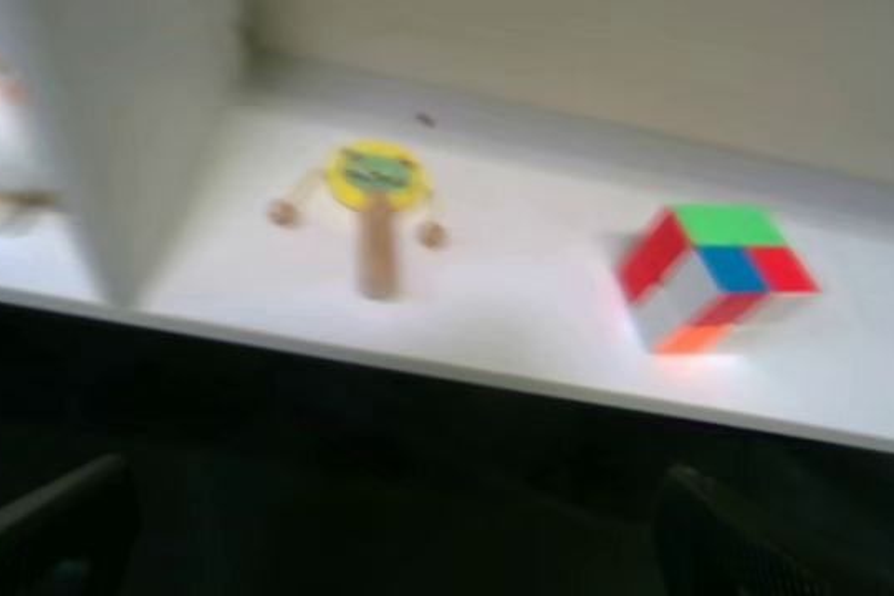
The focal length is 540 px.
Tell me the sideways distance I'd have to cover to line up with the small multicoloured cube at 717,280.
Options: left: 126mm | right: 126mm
right: 126mm
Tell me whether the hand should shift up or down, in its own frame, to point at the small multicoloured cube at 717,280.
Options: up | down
down
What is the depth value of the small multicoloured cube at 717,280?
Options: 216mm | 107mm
216mm
